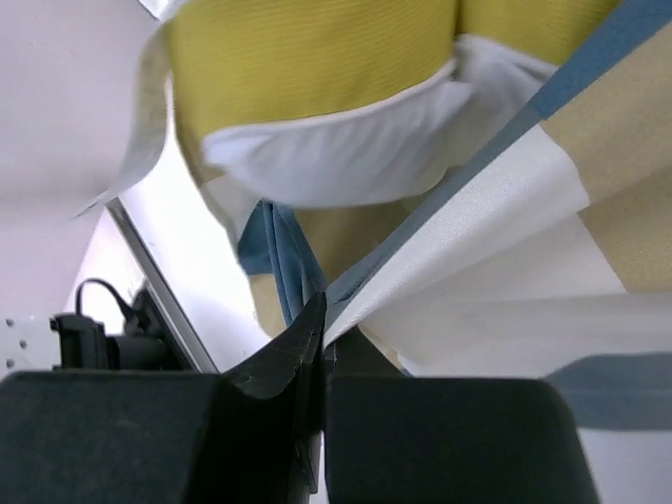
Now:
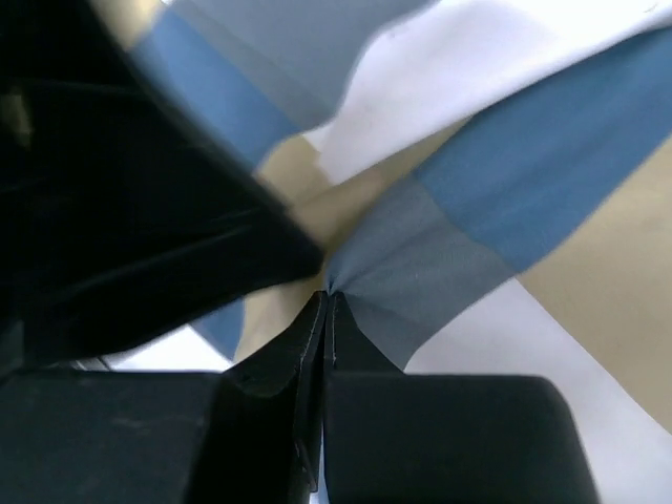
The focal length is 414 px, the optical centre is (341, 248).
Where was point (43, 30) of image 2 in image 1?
moved
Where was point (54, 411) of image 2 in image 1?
on the gripper
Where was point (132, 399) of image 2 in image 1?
on the gripper
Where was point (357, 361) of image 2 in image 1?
on the gripper
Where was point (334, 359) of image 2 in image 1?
on the gripper
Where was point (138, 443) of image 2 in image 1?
on the gripper
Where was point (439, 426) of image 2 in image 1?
on the gripper
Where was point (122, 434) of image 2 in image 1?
on the gripper
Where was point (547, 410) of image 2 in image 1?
on the gripper
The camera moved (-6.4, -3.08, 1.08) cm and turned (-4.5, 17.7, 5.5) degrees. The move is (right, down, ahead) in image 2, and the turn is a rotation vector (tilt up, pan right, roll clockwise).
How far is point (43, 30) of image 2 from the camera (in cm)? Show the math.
In image 1: it moved, so can't triangulate
Depth ≈ 6.4 cm
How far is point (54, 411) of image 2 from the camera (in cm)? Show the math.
In image 1: it moves with the camera, so can't triangulate
Depth ≈ 3.2 cm
